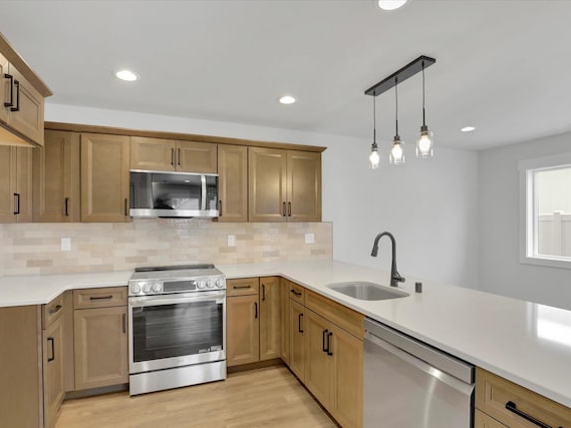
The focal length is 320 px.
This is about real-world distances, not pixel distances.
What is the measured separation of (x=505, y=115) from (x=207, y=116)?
2996 millimetres

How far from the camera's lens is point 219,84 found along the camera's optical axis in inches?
95.5

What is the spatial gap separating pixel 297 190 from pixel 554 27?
2285 mm

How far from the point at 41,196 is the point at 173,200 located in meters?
1.04

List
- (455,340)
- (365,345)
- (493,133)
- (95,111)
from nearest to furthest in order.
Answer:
1. (455,340)
2. (365,345)
3. (95,111)
4. (493,133)

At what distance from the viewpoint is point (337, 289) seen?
8.20 feet

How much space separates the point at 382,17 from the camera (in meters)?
1.62

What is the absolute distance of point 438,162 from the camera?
4610 mm

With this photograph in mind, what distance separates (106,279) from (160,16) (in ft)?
6.75

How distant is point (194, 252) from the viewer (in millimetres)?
3259

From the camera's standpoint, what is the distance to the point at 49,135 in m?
2.59

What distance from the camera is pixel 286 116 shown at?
3.24 m

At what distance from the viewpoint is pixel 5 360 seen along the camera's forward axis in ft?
6.27

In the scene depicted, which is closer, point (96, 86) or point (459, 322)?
point (459, 322)

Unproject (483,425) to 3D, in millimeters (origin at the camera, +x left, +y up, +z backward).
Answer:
(-720, -772, -1171)

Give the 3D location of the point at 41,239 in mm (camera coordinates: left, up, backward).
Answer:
(2193, -225, -2784)

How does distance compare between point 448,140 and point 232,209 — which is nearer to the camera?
point 232,209

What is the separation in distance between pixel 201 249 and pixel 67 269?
3.96 feet

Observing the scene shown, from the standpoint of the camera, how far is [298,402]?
248cm

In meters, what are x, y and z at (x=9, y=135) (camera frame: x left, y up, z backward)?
(1.43, 0.41, -1.60)

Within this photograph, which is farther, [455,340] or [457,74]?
[457,74]

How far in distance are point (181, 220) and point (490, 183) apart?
438 centimetres

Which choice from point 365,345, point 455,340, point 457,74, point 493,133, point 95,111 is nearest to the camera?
point 455,340
